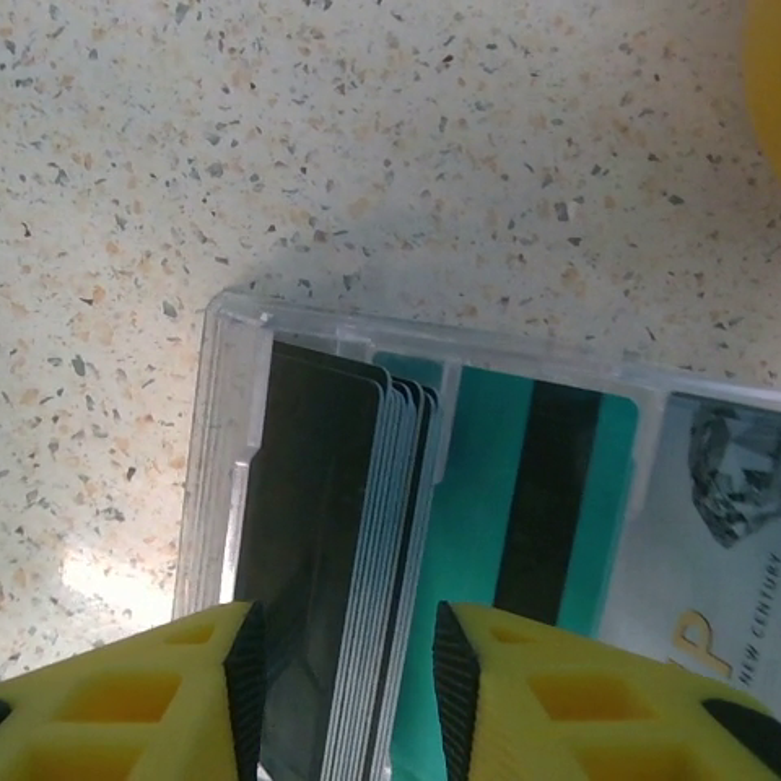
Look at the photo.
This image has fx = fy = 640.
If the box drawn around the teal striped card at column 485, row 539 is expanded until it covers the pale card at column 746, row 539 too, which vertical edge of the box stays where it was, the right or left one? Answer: left
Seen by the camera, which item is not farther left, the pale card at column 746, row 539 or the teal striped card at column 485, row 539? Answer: the pale card
